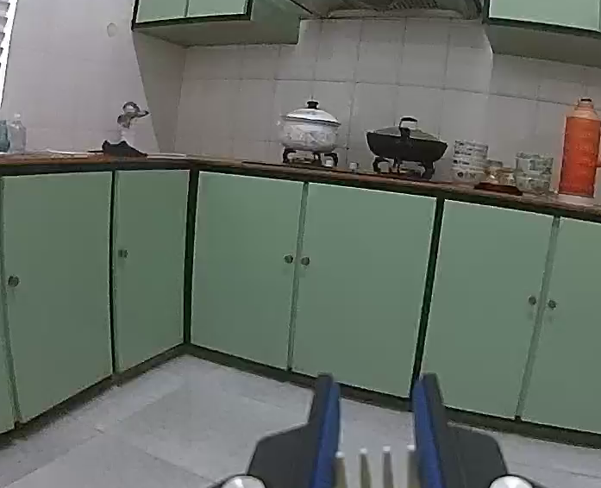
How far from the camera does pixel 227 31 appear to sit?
222.2 cm

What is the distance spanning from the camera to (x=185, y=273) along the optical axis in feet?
6.77

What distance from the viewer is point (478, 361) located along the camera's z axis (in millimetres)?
1613

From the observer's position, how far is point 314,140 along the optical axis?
2.00m

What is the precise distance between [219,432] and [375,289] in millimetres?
690

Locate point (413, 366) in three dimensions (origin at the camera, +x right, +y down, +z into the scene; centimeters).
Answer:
(37.5, 41.1, 171.8)

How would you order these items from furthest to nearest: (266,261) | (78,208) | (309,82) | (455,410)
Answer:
(309,82) > (266,261) > (455,410) > (78,208)

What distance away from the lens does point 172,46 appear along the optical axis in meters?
2.52

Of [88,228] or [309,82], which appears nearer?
[88,228]

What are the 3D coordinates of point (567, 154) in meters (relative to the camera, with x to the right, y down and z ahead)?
(0.831, -0.290, 1.497)

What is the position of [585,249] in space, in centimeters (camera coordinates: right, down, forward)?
(85.0, 1.1, 142.1)

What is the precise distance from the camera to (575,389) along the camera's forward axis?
1.48 m

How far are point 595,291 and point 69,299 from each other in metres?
1.60

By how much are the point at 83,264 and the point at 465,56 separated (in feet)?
5.47

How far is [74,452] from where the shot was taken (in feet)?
4.33

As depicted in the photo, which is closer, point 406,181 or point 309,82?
point 406,181

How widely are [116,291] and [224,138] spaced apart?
1137mm

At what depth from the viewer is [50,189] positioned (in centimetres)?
137.6

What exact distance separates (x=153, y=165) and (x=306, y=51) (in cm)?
99.1

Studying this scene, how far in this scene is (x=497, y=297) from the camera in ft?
5.12

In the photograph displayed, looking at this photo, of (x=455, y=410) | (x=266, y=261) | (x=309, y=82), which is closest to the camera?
(x=455, y=410)

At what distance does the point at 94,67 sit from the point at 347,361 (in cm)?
160.8

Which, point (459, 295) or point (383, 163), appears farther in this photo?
point (383, 163)
